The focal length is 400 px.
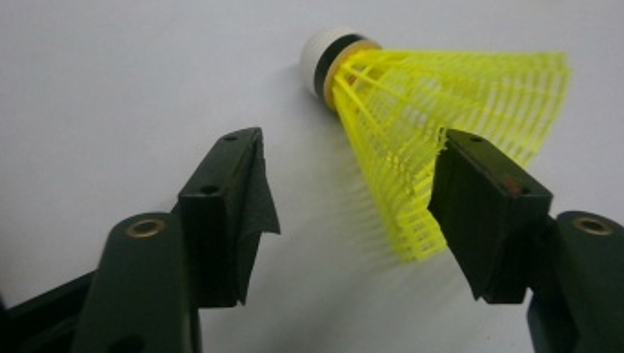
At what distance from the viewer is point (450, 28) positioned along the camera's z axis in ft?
0.59

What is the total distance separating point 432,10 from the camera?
186 millimetres

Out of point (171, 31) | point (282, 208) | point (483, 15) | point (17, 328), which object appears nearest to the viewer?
point (17, 328)

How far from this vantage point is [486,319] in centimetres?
11.5

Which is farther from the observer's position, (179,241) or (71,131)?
(71,131)

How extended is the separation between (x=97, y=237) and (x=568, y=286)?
117 millimetres

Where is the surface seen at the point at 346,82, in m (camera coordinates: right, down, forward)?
(0.011, -0.030, 0.127)

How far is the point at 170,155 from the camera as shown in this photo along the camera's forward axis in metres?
0.13

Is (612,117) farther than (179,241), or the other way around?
(612,117)

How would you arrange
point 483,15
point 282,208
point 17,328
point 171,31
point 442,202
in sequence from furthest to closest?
1. point 483,15
2. point 171,31
3. point 282,208
4. point 442,202
5. point 17,328

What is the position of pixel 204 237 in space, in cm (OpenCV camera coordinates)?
(-2.1, 1.2, 7.7)

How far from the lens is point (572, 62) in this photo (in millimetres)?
178

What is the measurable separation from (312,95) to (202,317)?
87 millimetres

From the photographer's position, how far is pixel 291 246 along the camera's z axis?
12.1 centimetres

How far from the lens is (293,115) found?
146 millimetres

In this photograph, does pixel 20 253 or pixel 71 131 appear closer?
pixel 20 253

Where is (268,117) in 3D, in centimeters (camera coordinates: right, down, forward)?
(-1.6, -2.1, 14.4)

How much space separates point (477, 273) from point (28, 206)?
12.5 cm

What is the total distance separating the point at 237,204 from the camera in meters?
0.08

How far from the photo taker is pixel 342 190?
0.435 feet

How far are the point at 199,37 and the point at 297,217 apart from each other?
8.7 centimetres

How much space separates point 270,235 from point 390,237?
3.8cm

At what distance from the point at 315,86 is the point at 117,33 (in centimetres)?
8.3
